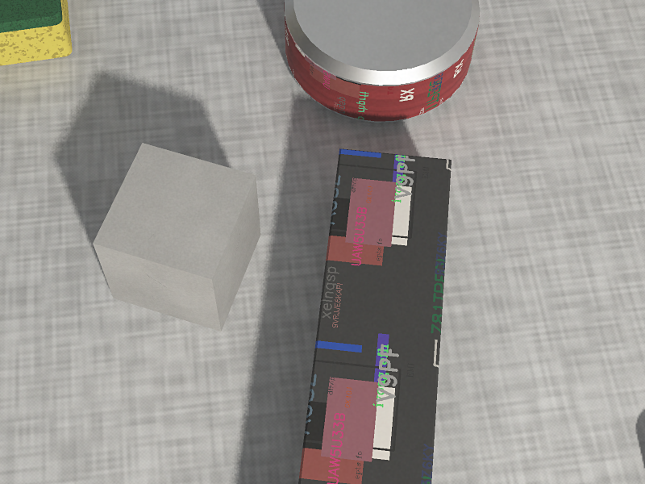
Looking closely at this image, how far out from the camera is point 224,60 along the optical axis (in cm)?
48.2

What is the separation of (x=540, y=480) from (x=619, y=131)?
0.16m

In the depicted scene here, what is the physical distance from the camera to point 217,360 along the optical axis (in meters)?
0.41

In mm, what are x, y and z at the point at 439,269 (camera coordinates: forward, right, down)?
(393, 43, 10)

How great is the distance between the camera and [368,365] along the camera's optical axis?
37.4 centimetres

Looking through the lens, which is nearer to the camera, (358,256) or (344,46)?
(358,256)

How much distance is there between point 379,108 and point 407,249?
0.08 meters

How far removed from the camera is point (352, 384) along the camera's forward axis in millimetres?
371

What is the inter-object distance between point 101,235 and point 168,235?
0.03 metres

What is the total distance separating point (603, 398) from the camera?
406 millimetres

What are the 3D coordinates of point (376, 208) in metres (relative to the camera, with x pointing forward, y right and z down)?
(0.405, 0.021, -0.013)

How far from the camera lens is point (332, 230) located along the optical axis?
400 mm

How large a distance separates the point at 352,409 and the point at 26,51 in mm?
228

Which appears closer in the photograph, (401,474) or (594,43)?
(401,474)

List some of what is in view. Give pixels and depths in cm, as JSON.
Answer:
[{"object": "cube", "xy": [180, 235], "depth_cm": 38.5}]

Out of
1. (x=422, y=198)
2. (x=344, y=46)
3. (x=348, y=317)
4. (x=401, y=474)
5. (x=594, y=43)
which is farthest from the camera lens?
(x=594, y=43)

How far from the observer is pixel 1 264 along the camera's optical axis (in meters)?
0.43

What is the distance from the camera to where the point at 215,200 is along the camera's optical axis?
0.39 m
